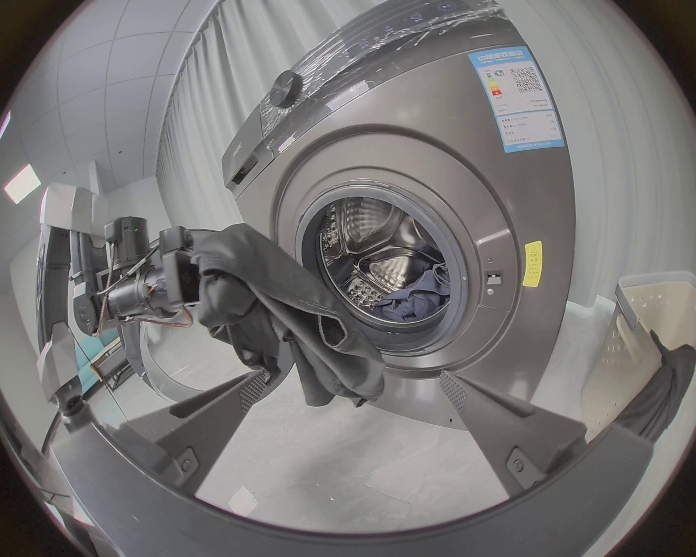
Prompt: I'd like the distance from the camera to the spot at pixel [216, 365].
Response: 98.2 cm

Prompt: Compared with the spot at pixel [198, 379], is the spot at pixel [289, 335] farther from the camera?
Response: no

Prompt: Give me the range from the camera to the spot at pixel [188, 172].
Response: 154.1 cm

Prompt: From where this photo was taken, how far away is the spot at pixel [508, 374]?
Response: 23.1 cm

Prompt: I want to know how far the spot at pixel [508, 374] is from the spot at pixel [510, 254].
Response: 21.0 cm

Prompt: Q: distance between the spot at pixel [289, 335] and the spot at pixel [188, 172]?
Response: 253.9 cm

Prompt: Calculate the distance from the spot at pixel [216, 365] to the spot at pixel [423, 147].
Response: 141.4 cm

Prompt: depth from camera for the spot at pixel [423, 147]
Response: 17.1 cm

